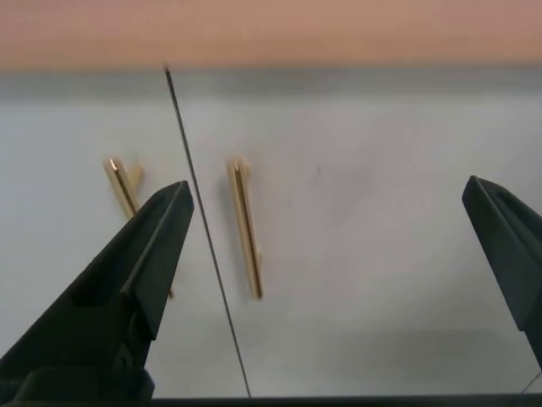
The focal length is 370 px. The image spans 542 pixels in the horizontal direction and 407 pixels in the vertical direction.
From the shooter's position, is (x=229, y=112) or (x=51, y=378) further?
(x=229, y=112)

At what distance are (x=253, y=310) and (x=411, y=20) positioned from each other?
274 mm

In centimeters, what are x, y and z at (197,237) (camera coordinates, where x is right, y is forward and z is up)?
(-5.5, 27.9, -2.6)

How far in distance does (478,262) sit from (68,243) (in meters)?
0.327

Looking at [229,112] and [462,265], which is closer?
[229,112]

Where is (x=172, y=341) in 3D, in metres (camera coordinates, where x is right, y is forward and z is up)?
(-0.106, 0.401, -0.150)

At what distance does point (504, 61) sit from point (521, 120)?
0.135 ft

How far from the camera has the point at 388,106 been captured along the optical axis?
0.200m

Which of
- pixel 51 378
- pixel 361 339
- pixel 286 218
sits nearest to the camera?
pixel 51 378

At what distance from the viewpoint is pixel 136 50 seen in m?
0.187

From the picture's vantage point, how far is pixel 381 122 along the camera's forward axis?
206 mm

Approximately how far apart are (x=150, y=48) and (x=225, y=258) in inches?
6.46

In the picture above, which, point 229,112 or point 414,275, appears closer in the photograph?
point 229,112

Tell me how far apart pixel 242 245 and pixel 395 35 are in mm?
177

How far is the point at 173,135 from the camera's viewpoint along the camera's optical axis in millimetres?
224

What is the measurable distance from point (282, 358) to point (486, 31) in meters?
0.381

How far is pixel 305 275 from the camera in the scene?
30.6 cm

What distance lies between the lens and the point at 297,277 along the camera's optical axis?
0.308m

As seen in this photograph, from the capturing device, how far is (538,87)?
18.4cm

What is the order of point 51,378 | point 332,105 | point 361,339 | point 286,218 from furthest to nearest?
1. point 361,339
2. point 286,218
3. point 332,105
4. point 51,378

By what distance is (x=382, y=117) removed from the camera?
204mm

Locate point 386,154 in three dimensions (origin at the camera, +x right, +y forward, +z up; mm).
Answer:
(71, 218, 30)

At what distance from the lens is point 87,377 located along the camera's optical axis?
2.61 inches
